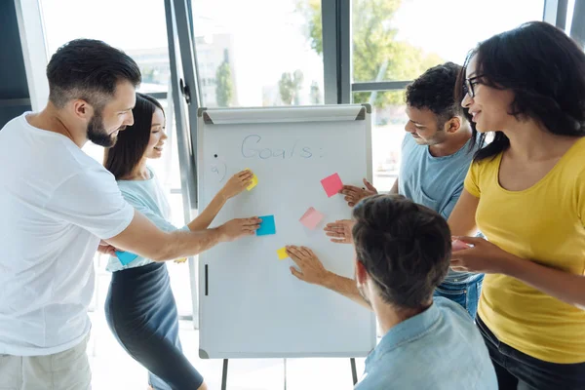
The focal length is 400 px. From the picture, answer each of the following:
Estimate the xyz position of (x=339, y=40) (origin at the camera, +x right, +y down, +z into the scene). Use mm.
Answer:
(259, -846, 2162)

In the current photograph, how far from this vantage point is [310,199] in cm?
161

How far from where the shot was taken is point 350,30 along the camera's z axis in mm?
2137

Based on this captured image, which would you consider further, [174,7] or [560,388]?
[174,7]

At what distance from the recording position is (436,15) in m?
2.16

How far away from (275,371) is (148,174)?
4.74 ft

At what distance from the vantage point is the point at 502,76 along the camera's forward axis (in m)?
0.99

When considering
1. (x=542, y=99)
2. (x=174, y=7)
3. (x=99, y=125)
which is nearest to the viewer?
(x=542, y=99)

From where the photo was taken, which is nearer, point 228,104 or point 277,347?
point 277,347

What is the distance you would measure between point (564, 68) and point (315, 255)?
103cm

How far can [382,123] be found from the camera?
2.41m

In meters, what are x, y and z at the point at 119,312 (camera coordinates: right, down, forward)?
(-0.72, 0.49, 1.64)

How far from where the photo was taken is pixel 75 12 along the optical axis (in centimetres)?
247

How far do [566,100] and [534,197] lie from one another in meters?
0.24

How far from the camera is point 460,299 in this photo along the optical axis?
157 centimetres

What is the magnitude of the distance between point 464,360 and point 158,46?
234 cm

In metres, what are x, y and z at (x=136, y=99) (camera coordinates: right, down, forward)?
(-0.64, -0.39, 1.63)

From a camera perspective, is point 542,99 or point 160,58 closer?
point 542,99

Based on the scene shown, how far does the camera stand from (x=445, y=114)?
1409 mm

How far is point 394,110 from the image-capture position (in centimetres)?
236

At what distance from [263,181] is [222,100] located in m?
1.06

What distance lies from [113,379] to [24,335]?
1485 millimetres

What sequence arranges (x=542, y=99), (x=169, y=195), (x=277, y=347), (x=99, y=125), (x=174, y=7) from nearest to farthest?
(x=542, y=99) → (x=99, y=125) → (x=277, y=347) → (x=174, y=7) → (x=169, y=195)
